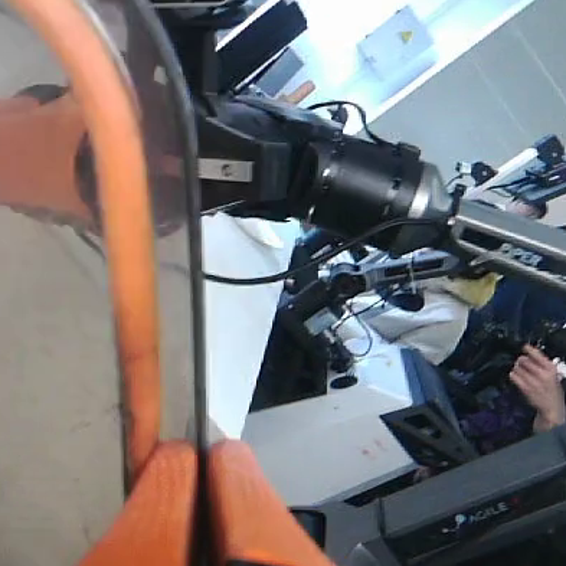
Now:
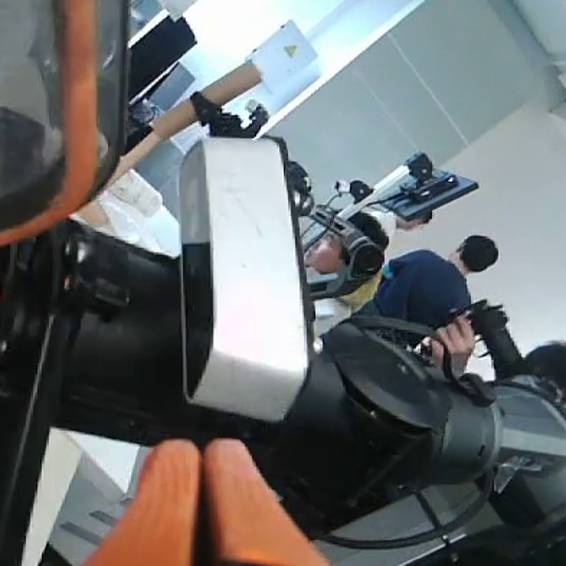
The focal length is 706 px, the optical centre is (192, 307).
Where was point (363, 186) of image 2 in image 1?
[486, 168]
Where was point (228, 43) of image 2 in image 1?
[340, 29]
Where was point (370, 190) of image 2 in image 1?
[494, 173]
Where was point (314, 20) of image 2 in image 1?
[432, 6]
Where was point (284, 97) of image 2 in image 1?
[397, 83]
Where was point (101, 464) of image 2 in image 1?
[214, 420]
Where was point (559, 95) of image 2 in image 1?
out of view
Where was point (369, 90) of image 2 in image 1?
[487, 78]
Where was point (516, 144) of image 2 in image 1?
out of view
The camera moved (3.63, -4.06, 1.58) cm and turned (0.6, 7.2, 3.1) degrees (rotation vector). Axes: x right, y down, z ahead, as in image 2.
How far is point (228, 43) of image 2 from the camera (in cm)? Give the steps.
Same point in image 1: (340, 29)
Lens distortion: small
Corrected for the turn = (340, 29) rotated by (-0.6, -7.2, -3.1) degrees = (234, 37)
Shift in x = 234 - 228 = 6 px, too small to triangulate
Estimated depth ≈ 526.4 cm
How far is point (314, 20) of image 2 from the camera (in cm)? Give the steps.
Same point in image 1: (432, 6)
Lens distortion: small
Corrected for the turn = (432, 6) rotated by (-0.6, -7.2, -3.1) degrees = (320, 14)
Shift in x = 320 - 314 = 6 px, too small to triangulate
Estimated depth ≈ 530.4 cm
